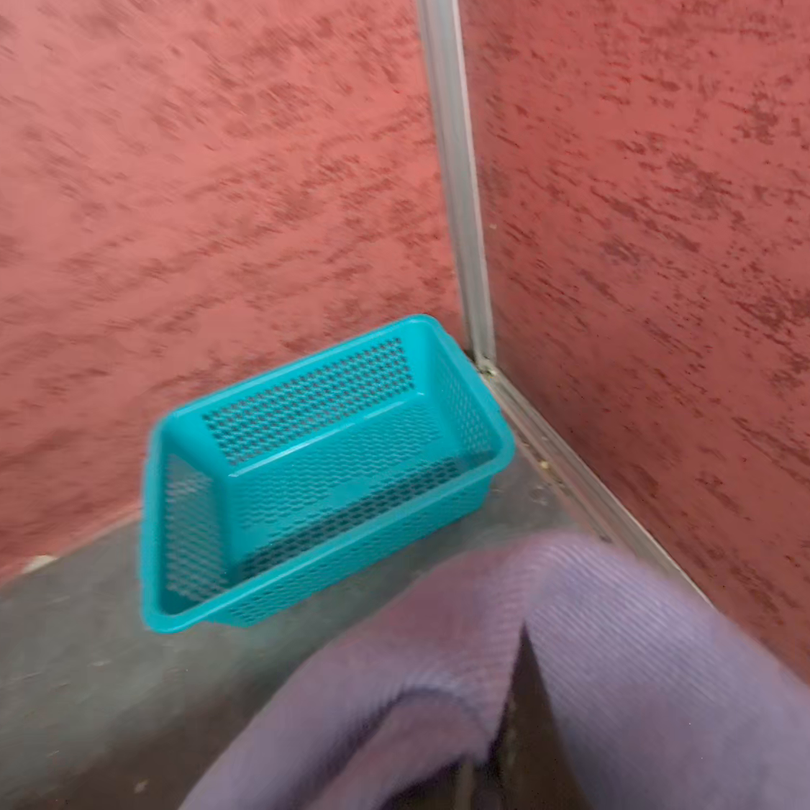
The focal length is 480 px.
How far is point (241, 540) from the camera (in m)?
0.56
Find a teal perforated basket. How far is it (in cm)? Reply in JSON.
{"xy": [347, 452], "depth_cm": 63.6}
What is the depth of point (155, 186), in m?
0.46
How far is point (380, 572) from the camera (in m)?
0.52
